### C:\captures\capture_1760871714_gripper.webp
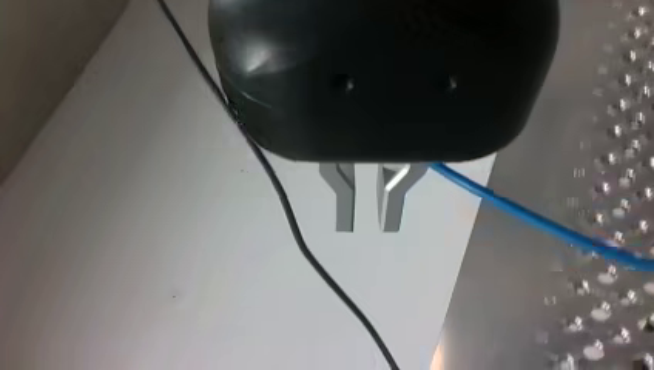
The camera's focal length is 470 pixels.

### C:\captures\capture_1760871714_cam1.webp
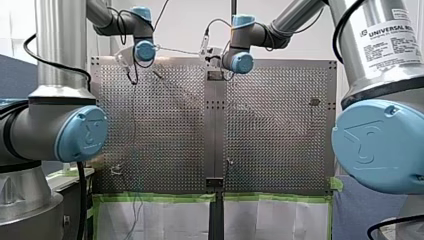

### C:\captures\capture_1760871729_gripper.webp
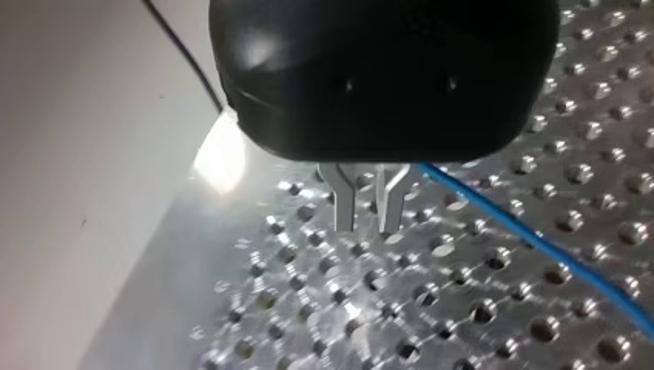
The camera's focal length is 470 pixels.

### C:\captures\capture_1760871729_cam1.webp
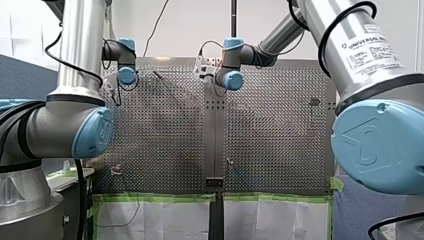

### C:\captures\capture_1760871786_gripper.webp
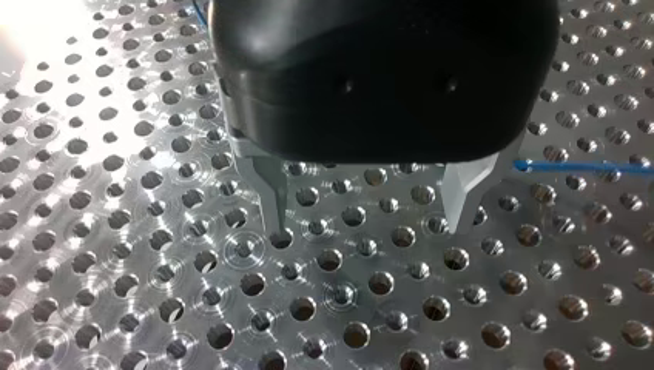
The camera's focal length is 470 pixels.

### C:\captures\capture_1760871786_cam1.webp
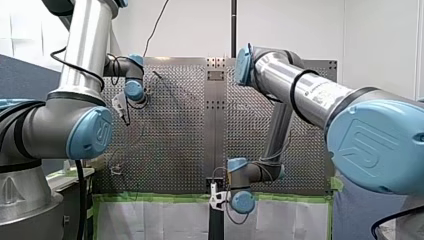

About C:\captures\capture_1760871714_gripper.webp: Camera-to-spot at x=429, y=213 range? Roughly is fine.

around 12 in

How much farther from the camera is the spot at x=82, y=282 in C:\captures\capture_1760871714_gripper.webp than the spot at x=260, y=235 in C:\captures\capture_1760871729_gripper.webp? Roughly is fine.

8 in

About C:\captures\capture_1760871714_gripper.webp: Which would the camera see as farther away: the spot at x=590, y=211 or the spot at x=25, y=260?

the spot at x=25, y=260

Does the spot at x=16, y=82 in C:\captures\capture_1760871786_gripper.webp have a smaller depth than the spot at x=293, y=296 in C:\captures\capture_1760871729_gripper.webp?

no

